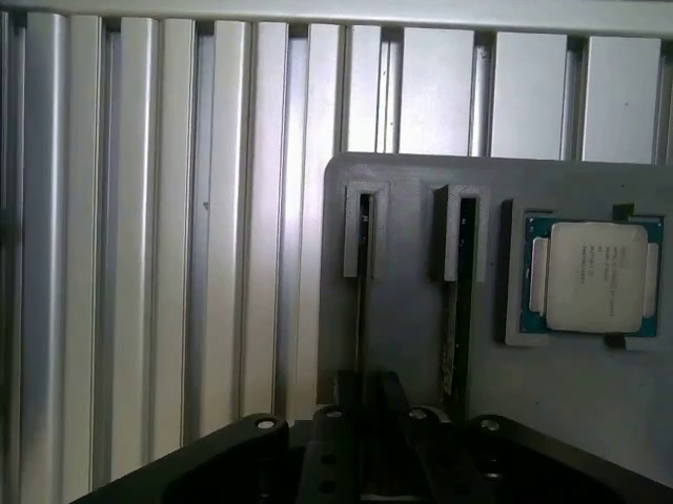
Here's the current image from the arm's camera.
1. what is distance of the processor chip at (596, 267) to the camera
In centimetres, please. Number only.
15.7
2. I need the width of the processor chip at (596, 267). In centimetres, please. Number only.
3.8
